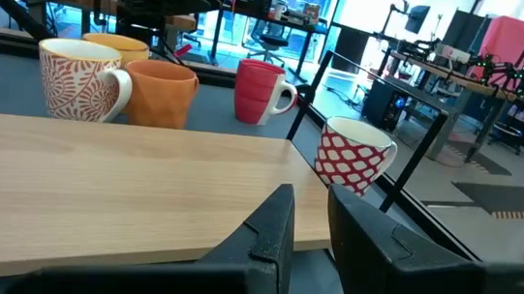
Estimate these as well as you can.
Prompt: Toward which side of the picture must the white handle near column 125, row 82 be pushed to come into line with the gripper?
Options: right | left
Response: right

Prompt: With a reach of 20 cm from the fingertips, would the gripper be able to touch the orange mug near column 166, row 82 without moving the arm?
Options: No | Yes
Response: No

